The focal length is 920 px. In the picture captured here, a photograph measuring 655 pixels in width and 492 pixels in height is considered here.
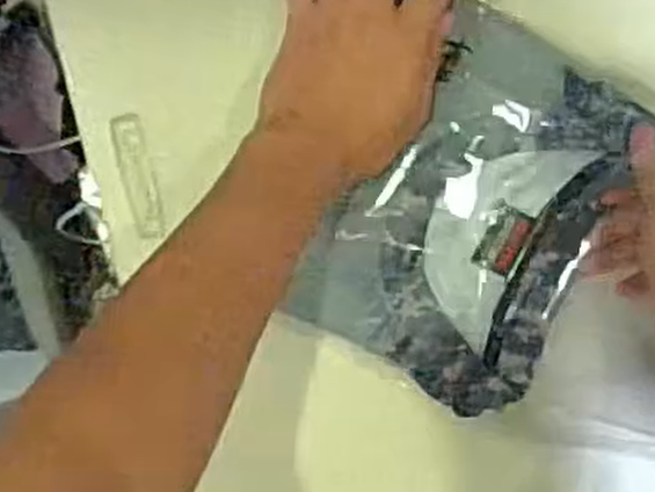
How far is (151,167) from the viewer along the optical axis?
623 millimetres

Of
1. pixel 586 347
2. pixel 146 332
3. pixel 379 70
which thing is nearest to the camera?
pixel 146 332

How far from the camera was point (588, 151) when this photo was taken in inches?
20.99

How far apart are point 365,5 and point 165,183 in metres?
0.181

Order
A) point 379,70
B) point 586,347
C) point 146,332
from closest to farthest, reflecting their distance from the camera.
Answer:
point 146,332 < point 379,70 < point 586,347

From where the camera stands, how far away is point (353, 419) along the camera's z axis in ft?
2.020

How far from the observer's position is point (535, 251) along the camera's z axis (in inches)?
21.47

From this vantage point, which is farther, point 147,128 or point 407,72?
point 147,128

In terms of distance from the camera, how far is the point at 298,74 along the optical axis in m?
0.524

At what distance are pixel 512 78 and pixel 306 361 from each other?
0.731 ft

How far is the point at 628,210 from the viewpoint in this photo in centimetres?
53.3

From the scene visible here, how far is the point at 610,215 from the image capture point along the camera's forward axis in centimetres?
53.7

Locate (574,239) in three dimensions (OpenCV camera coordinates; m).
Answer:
(0.147, -0.004, 0.542)

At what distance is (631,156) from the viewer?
529 millimetres

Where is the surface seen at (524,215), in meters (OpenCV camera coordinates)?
(0.117, -0.018, 0.543)

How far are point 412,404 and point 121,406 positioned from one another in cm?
28.2

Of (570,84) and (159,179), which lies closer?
(570,84)

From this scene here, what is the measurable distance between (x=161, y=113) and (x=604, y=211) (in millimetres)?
279

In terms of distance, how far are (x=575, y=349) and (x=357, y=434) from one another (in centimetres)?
15.1

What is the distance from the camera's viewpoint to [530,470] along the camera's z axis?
0.597m

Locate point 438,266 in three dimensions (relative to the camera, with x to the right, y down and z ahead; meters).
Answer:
(0.067, 0.012, 0.556)

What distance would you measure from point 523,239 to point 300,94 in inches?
5.93

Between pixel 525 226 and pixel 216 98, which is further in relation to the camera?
pixel 216 98
